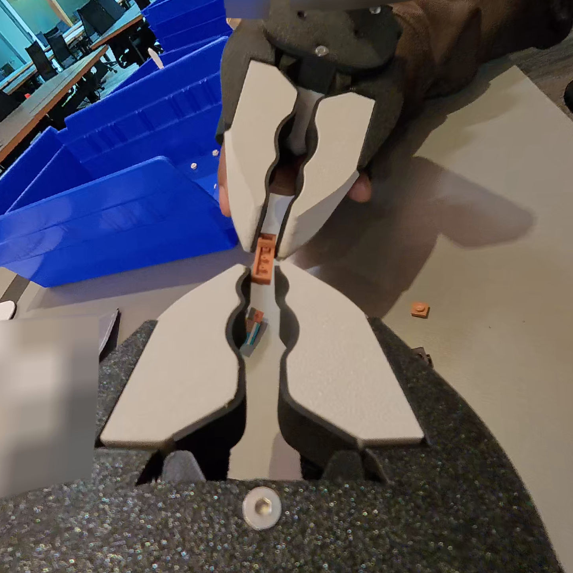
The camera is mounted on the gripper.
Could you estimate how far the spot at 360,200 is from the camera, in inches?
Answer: Its depth is about 7.5 inches.
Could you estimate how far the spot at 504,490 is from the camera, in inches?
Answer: Its depth is about 2.3 inches.
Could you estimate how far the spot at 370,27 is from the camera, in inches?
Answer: Its depth is about 6.6 inches.
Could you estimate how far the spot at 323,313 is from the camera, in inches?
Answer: Its depth is about 3.9 inches.
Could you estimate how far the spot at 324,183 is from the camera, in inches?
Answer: Its depth is about 5.8 inches.
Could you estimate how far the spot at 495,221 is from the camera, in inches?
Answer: Its depth is about 8.2 inches.
